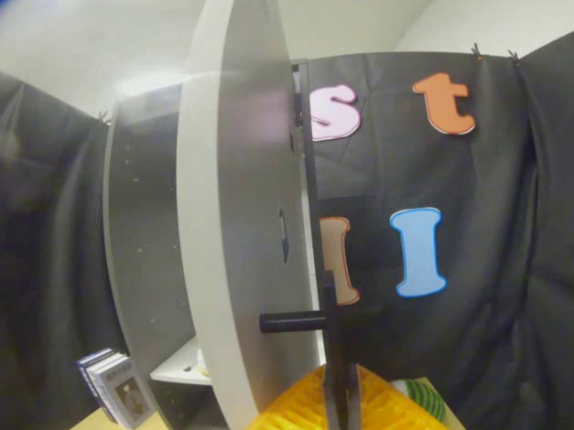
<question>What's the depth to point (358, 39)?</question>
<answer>It's 250.9 centimetres away.</answer>
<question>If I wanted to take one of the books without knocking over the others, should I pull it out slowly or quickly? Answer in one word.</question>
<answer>Slowly</answer>
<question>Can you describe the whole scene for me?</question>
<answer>A grey and white cabinet stands with its door open, in front of black fabric hung around the area. Colourful cut-out letters are fixed to the fabric on the right, and a few books stand at the lower left. The orange-yellow fingers of a gripper reach in from the bottom, with a green striped object partly visible beside them.</answer>
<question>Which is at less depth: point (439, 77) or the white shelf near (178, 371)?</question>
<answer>Going with the white shelf near (178, 371).</answer>
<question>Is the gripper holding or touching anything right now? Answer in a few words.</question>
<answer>It seems to be touching the cabinet door's handle.</answer>
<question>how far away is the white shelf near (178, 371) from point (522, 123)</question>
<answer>That's roughly 129.8 centimetres.</answer>
